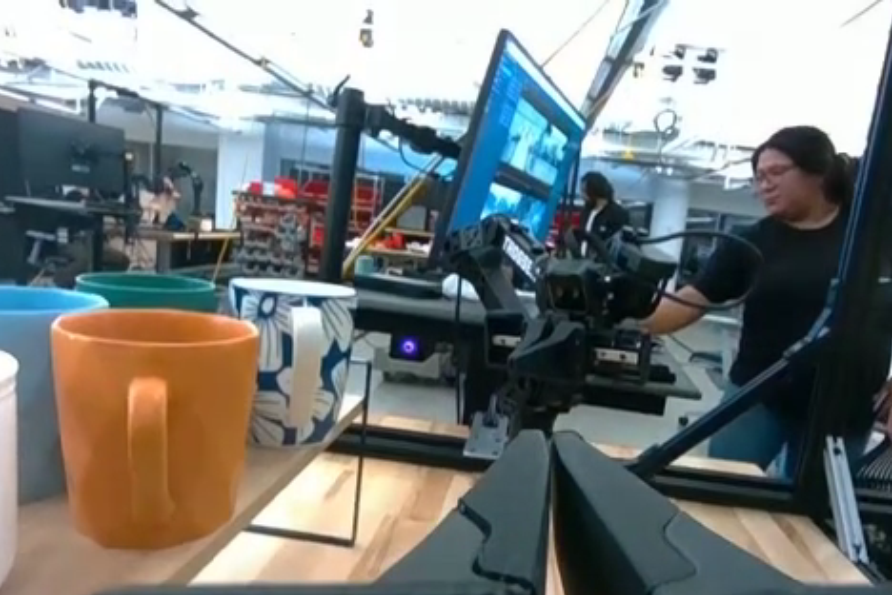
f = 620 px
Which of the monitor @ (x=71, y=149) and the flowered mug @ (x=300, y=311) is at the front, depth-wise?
the flowered mug

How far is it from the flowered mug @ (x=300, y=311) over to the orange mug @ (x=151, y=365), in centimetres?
13.3 centimetres

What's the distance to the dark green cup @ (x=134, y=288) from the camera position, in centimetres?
37.5 centimetres

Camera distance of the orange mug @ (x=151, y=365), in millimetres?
249 millimetres

